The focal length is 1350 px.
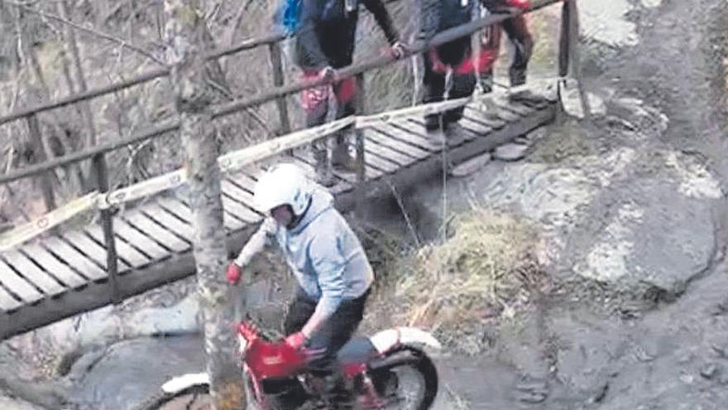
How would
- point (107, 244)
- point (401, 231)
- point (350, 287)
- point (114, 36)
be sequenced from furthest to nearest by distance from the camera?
1. point (114, 36)
2. point (401, 231)
3. point (107, 244)
4. point (350, 287)

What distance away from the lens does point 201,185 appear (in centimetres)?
552

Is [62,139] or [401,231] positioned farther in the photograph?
[62,139]

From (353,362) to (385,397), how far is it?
362 millimetres

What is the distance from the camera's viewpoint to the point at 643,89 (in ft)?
32.1

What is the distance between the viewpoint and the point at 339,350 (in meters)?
6.44

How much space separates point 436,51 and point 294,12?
3.97 ft

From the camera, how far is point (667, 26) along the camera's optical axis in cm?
1051

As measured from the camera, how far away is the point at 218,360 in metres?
5.78

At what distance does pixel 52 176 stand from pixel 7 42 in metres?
1.69

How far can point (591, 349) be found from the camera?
24.3 feet

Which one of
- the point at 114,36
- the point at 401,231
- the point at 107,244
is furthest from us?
the point at 114,36

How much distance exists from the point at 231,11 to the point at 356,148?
3543 millimetres

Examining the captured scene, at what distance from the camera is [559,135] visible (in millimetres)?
9250

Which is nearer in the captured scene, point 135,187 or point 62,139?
point 135,187

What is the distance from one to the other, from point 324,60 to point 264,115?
138 inches

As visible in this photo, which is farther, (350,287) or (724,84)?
(724,84)

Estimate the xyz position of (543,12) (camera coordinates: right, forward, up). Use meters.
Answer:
(1.47, 11.01, 1.57)

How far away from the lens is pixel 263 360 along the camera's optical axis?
6242 millimetres

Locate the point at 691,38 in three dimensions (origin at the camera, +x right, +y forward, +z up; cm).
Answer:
(250, 1029, 127)

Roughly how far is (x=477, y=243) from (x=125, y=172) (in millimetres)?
4097

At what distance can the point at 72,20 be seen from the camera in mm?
11656

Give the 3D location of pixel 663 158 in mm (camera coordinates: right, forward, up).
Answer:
(1978, 8875, 306)
